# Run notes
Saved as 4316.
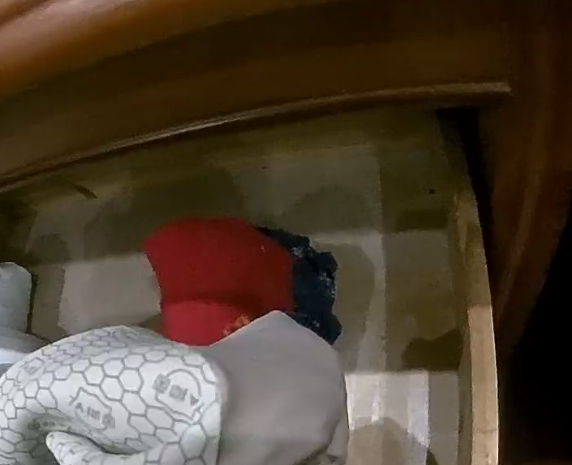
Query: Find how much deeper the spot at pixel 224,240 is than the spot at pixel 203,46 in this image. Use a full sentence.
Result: The depth offset of the spot at pixel 224,240 relative to the spot at pixel 203,46 is 2.9 inches.
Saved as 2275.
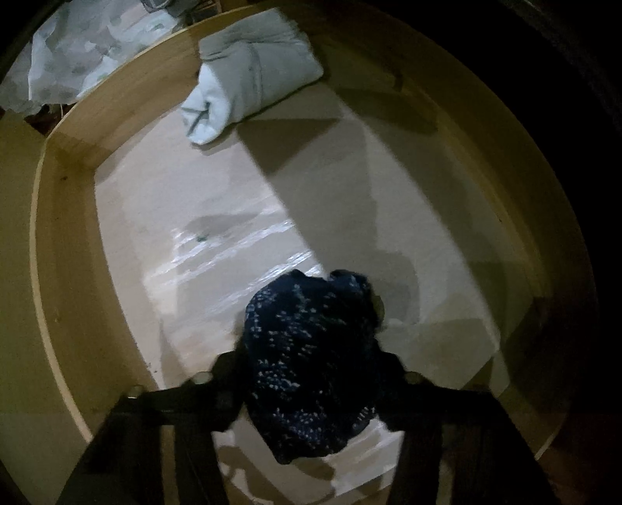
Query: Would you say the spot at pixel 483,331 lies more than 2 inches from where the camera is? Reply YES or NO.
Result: YES
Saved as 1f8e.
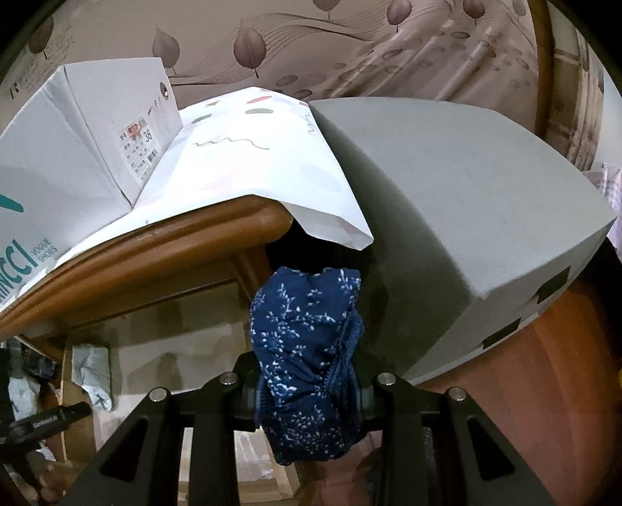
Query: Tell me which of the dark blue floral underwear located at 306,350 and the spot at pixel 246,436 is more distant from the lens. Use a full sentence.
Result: For the dark blue floral underwear located at 306,350 versus the spot at pixel 246,436, the deeper object is the spot at pixel 246,436.
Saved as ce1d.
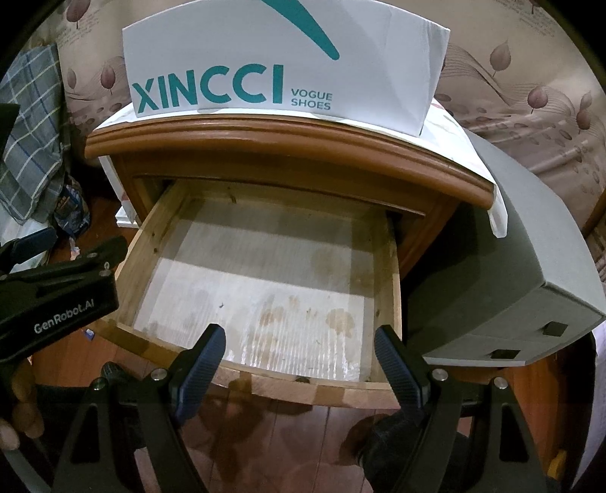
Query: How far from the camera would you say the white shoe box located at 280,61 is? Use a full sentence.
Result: From where the picture was taken, the white shoe box located at 280,61 is about 5.1 inches away.
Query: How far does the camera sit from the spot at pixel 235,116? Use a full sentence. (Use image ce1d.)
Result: The z-distance from the camera to the spot at pixel 235,116 is 6.3 inches.
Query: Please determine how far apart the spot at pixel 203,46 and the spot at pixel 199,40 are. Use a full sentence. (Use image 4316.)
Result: Measured in 3D, the distance from the spot at pixel 203,46 to the spot at pixel 199,40 is 0.1 inches.
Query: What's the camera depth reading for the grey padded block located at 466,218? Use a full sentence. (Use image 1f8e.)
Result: Along the camera's viewing axis, the grey padded block located at 466,218 is 5.0 inches out.
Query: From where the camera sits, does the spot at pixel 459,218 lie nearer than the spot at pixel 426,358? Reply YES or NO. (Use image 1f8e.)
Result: YES
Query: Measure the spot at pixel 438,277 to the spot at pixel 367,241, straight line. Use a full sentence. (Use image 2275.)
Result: The straight-line distance between the spot at pixel 438,277 and the spot at pixel 367,241 is 1.9 inches.
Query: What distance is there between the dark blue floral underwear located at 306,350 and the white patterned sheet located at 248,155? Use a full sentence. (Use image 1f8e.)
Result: The segment joining the dark blue floral underwear located at 306,350 and the white patterned sheet located at 248,155 has a length of 4.6 inches.
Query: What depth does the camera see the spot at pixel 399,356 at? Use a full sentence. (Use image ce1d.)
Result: Seen from the camera, the spot at pixel 399,356 lies at a depth of 3.3 inches.
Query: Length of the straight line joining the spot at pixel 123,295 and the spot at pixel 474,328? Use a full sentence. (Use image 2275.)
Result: Measured point to point, the spot at pixel 123,295 and the spot at pixel 474,328 are 8.9 inches apart.
